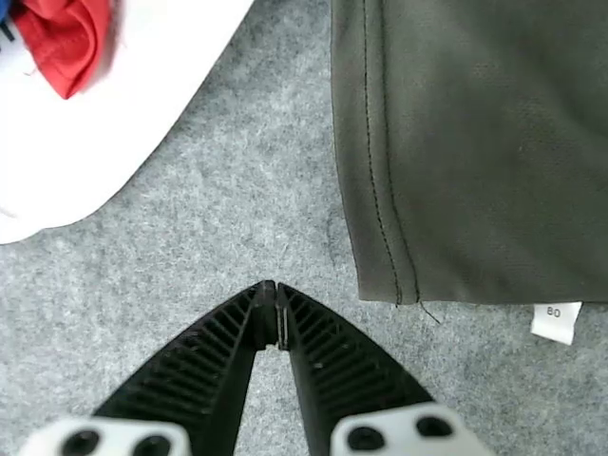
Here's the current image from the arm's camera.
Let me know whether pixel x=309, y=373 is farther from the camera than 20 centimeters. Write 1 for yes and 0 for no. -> 0
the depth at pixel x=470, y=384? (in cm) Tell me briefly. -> The distance from the camera to pixel x=470, y=384 is 17.6 centimeters.
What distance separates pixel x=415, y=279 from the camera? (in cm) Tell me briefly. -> From the viewpoint of this photo, pixel x=415, y=279 is 16.3 centimeters away.
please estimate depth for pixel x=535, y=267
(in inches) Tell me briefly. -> Relative to the camera, pixel x=535, y=267 sits at a depth of 6.4 inches.
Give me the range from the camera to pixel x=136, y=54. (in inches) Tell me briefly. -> Along the camera's viewing axis, pixel x=136, y=54 is 5.7 inches out.
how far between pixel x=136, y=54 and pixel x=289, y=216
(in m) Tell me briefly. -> The direct distance between pixel x=136, y=54 and pixel x=289, y=216 works out to 0.076 meters.
